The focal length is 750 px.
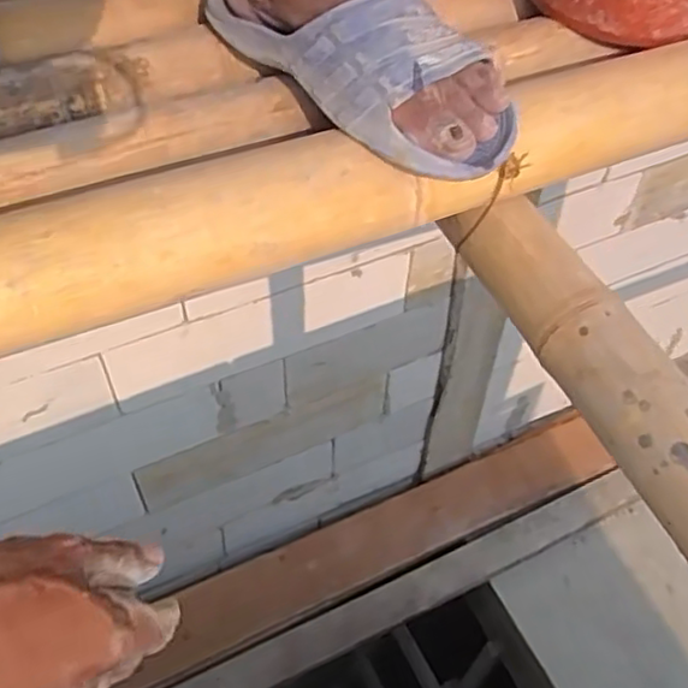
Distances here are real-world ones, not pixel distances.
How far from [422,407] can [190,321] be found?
74.5cm

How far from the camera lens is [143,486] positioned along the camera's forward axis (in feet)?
5.105

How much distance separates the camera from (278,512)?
6.311 ft

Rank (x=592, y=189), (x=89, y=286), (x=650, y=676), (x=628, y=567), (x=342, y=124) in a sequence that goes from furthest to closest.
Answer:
(x=628, y=567), (x=650, y=676), (x=592, y=189), (x=342, y=124), (x=89, y=286)

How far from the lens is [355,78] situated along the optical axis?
439 millimetres

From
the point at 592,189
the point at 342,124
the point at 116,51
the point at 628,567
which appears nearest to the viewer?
the point at 342,124

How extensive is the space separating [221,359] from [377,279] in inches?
12.82

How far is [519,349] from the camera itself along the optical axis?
5.730 feet

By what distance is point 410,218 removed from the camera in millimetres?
470

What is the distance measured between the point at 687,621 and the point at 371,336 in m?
1.084

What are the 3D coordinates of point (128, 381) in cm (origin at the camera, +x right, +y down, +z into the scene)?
(-38.0, 6.4, 133.0)

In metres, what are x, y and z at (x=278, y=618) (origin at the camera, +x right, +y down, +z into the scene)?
(-0.159, 0.657, 1.894)

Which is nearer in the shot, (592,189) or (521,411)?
(592,189)

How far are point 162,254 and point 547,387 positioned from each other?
1.852 meters

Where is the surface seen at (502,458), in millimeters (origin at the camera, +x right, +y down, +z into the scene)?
(436, 311, 2117)

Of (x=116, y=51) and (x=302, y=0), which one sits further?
(x=116, y=51)

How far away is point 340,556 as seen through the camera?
1.967 metres

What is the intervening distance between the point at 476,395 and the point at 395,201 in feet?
4.594

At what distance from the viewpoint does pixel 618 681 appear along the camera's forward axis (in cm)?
181.7

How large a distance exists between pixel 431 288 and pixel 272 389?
37.8 cm

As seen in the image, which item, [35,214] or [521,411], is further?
[521,411]

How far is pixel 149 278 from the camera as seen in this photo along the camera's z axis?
1.363ft

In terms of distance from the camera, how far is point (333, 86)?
449 mm
